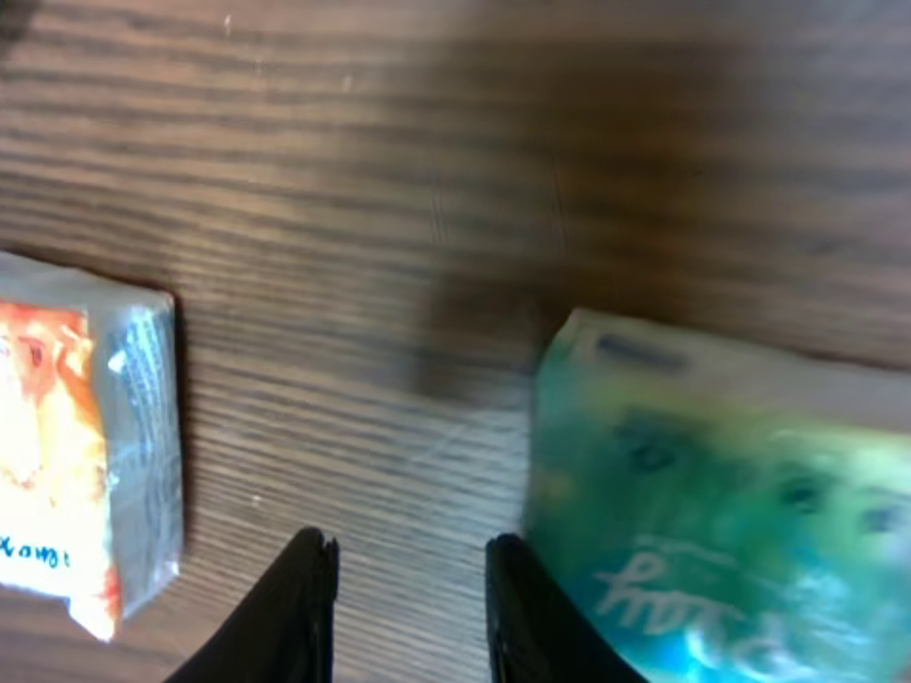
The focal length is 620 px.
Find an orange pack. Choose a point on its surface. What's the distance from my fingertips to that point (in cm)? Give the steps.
Where the fingertips would meet: pixel (424, 564), depth ~ 9.5 cm
Orange pack: pixel (40, 380), depth ~ 11.1 cm
Ahead = object depth - fingertip depth = 11.1 - 9.5 = 1.6 cm
Right of the fingertips ~ -7.0 cm
Down from the fingertips ~ -2.7 cm
Distance = sqrt(ahead**2 + right**2 + down**2) = sqrt(1.6**2 + (-7.0)**2 + (-2.7)**2) = 7.7 cm
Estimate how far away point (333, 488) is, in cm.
13.2
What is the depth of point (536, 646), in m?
0.065
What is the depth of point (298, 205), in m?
0.110
